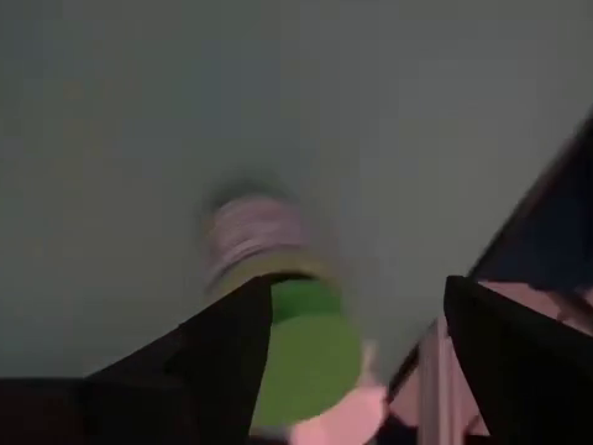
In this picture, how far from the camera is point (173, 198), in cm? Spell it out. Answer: seventeen centimetres
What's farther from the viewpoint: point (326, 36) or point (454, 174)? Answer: point (454, 174)
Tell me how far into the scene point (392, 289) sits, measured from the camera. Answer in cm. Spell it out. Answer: twenty-three centimetres
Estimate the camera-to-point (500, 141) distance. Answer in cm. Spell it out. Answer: twenty-one centimetres
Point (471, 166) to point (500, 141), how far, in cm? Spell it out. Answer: two centimetres
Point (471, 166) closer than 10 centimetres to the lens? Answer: no
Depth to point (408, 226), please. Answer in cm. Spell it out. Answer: twenty-one centimetres
